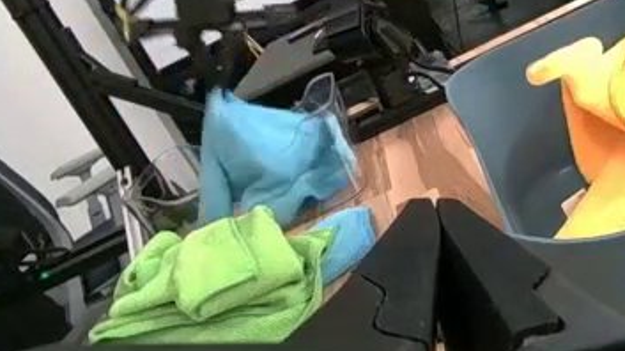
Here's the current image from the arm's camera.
depth from camera for the towel near (259,151)
62.2cm

camera to pixel (282,78) distance pls
114.2cm

Distance from pixel (282,78) to the towel near (259,151)?
54.5cm

How far is pixel (137,165) from where the picture was taken?
80.5cm

If I'm looking through this camera, how far away is pixel (402,22)?
108.5cm

